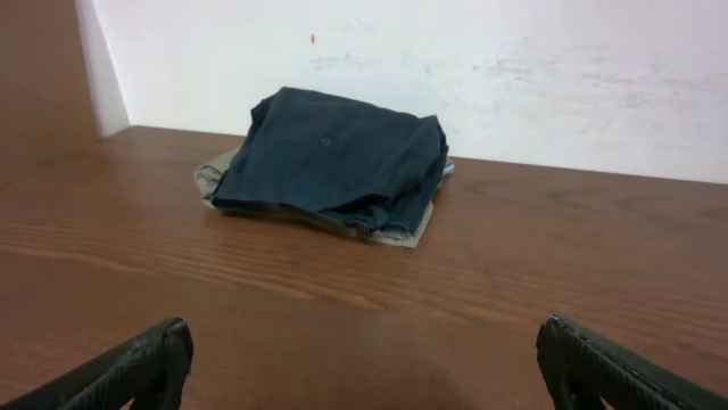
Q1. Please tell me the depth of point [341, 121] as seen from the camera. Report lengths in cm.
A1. About 48.8 cm.

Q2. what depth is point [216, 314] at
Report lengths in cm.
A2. About 31.3 cm.

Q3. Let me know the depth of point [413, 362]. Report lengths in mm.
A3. I'd estimate 281 mm.

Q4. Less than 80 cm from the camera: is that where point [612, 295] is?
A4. Yes.

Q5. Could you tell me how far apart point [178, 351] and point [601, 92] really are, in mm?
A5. The distance is about 611 mm.

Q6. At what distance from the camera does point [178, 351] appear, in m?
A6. Depth: 0.089 m.

